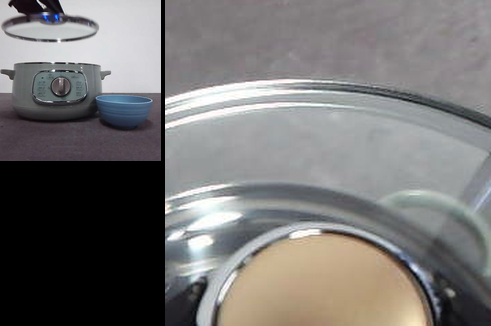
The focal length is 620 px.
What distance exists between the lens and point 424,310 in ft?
0.353

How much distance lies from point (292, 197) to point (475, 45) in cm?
47.6

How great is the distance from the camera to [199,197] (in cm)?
19.8

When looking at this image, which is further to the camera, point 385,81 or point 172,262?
point 385,81

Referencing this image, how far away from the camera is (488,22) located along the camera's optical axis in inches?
26.16

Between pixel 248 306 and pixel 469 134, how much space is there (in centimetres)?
11.7

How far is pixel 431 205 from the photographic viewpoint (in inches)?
8.42

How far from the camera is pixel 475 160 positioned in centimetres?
20.2

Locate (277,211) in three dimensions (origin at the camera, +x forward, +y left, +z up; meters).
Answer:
(0.204, 0.017, -0.016)

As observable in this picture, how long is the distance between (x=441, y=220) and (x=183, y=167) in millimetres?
88

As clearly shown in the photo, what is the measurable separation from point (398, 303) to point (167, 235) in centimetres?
10.5

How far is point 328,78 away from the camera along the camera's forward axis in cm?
58.9

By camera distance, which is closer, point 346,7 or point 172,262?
point 172,262

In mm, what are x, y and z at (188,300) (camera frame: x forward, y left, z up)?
(116, 26, -26)

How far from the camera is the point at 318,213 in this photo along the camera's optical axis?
0.692 ft

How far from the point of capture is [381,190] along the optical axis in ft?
0.702

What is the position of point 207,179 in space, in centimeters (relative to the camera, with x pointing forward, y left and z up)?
(20.0, 3.9, -0.5)

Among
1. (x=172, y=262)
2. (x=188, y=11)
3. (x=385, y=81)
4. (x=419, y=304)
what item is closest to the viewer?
(x=419, y=304)

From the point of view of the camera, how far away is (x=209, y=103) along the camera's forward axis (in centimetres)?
19.8

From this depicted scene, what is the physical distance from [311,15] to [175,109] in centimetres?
48.4

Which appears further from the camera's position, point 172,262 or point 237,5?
point 237,5

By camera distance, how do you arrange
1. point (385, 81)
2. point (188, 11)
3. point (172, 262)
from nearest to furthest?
point (172, 262), point (385, 81), point (188, 11)
